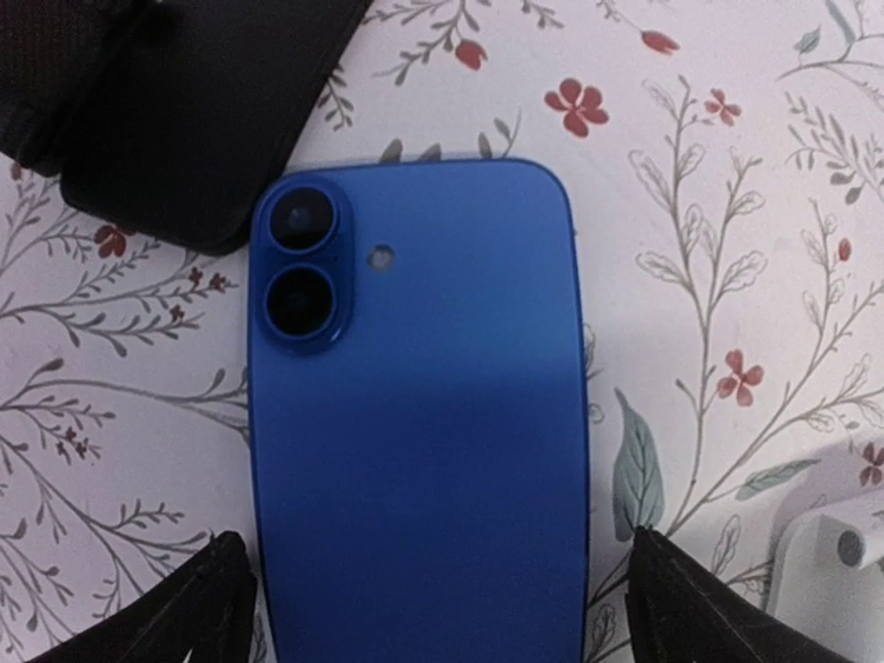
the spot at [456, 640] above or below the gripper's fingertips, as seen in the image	below
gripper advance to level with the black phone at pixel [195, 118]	2.2 inches
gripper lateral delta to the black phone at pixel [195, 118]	2.5 inches left
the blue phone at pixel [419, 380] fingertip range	1.6 inches
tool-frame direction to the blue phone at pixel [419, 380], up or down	up
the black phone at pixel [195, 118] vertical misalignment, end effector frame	3.6 inches up
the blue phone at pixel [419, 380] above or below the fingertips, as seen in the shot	above
